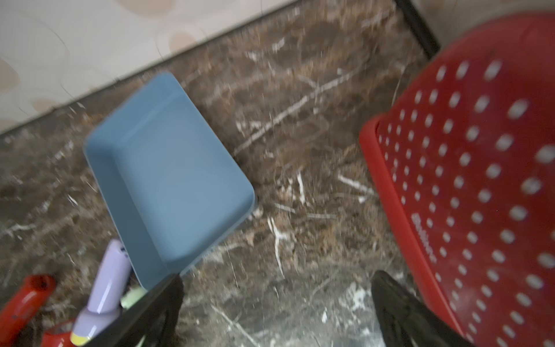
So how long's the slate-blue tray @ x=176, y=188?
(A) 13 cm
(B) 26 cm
B
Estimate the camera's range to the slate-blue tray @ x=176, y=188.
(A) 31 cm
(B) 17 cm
A
